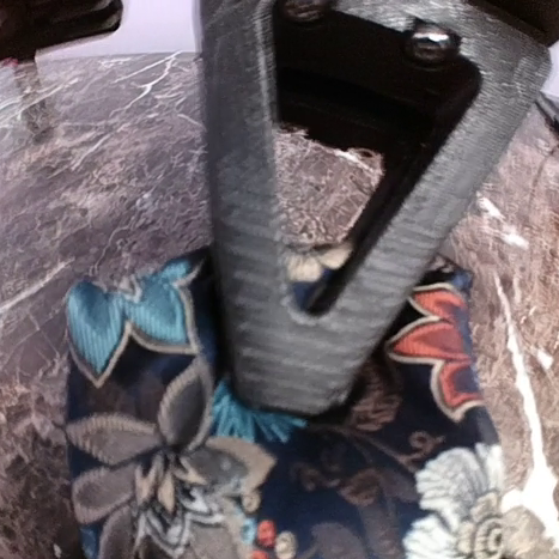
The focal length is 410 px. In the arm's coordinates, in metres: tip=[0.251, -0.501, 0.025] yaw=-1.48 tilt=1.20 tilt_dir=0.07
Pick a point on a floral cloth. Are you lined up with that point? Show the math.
Floral cloth: pixel (194, 481)
Going straight down, the gripper lands at: (281, 506)
Offset right in the image ≈ -0.013 m
Offset up in the image ≈ -0.011 m (measured in the arm's xy plane; from this camera angle, the point appears above the landing spot)
Image right, in the arm's axes = (cos(yaw), sin(yaw)) = (cos(-1.48), sin(-1.48)) = (0.091, -0.996)
Image up, in the arm's axes = (-sin(yaw), cos(yaw)) = (0.996, 0.091)
Move = offset right × image right + offset up × image up = -0.013 × (0.091, -0.996) + (-0.011) × (0.996, 0.091) = (-0.012, 0.012) m
Goal = tip + move = (0.251, -0.501) + (-0.012, 0.012) = (0.239, -0.489) m
Length of the move = √((-0.012)² + 0.012²) = 0.017 m
Lined up (within 0.02 m)? 0.017 < 0.02, so yes
